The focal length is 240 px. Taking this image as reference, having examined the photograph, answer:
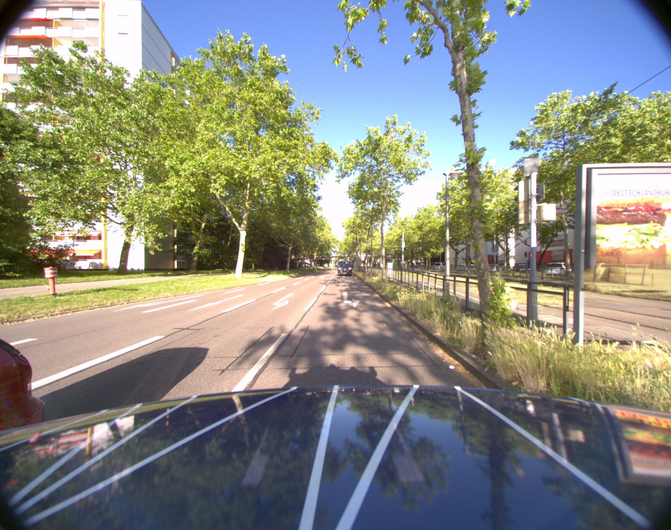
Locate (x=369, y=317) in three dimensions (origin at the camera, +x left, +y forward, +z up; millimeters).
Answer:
(-1038, 7480, -1572)

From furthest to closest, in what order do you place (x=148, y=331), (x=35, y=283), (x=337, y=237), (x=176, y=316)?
(x=337, y=237)
(x=35, y=283)
(x=176, y=316)
(x=148, y=331)

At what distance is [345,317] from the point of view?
7634 mm

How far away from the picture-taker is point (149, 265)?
118ft

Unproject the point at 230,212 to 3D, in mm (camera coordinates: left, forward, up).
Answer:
(12068, 26819, 6289)

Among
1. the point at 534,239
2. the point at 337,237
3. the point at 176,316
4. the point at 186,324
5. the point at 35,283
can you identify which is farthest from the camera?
the point at 337,237

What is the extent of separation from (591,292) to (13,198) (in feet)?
83.5

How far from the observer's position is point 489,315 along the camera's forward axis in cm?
403

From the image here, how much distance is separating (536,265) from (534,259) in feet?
0.48

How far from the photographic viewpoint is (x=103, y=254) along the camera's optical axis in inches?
1405

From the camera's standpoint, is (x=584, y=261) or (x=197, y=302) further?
(x=197, y=302)

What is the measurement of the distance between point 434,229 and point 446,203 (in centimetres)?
3514

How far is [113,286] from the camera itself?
14.2m

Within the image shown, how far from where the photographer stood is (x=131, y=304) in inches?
426

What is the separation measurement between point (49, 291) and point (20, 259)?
569 cm

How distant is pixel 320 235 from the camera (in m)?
49.8

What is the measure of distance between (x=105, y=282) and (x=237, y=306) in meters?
13.6

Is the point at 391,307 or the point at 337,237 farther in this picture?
the point at 337,237

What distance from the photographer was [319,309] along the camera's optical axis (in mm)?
9053

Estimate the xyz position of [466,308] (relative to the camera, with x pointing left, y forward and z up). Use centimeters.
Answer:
(-349, 636, -110)

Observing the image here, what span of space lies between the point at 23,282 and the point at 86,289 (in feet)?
13.8

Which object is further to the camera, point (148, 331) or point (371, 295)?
point (371, 295)

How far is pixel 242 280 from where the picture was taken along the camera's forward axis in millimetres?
22002
